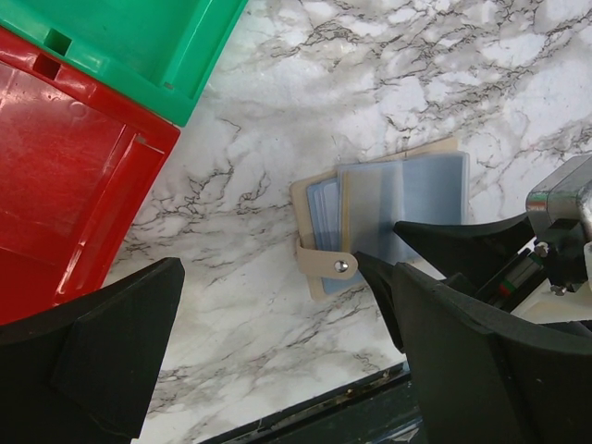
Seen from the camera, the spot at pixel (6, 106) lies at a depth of 7.4 in.
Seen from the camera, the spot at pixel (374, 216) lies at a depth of 11.5 in.
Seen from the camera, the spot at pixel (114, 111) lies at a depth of 5.9 in.
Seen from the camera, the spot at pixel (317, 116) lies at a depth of 10.3 in.
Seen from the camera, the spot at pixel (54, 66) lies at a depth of 5.1 in.
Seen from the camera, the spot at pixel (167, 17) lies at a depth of 8.1 in.
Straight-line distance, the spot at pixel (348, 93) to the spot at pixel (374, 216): 3.8 in.
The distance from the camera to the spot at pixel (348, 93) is 10.4 in.
